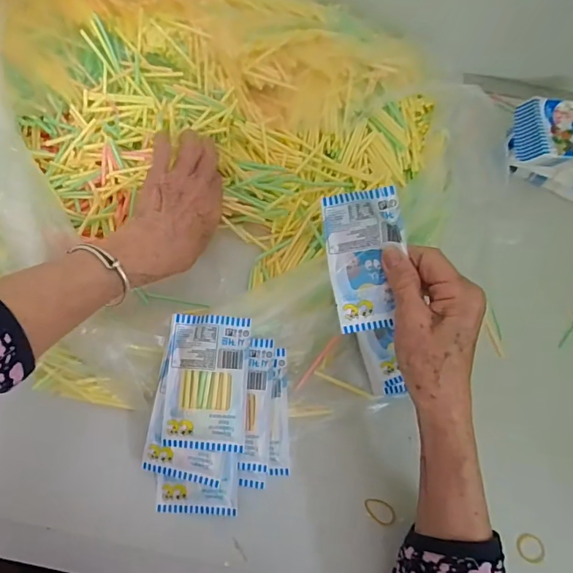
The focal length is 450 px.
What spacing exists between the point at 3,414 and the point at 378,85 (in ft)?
1.598

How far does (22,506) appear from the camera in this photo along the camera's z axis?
32.4 cm

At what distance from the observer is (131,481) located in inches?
13.67

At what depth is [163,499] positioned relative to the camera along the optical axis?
33.9 centimetres

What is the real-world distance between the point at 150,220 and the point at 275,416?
19.1 cm

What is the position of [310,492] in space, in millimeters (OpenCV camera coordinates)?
(19, 170, 365)

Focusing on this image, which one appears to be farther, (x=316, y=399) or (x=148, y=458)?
(x=316, y=399)

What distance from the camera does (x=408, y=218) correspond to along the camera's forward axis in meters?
0.470

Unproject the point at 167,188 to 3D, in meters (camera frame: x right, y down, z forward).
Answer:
(-0.103, -0.083, 0.390)

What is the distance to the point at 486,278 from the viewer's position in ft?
1.635

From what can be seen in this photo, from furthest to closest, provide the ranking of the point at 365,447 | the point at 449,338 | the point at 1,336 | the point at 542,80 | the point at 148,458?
the point at 542,80, the point at 365,447, the point at 148,458, the point at 449,338, the point at 1,336

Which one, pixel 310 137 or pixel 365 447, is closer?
pixel 365 447

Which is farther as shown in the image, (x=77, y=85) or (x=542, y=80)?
(x=542, y=80)

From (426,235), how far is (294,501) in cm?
28.6

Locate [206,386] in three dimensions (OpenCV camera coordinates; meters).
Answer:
(-0.064, 0.080, 0.350)

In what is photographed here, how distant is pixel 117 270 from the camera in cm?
32.7

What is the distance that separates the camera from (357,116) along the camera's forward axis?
1.681 ft

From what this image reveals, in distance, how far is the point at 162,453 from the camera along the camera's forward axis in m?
0.340

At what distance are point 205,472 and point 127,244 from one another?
0.610ft

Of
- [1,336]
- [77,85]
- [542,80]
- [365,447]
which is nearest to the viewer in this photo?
[1,336]

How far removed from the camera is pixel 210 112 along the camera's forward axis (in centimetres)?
47.3

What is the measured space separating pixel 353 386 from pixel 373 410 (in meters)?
0.026

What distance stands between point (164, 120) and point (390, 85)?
247mm
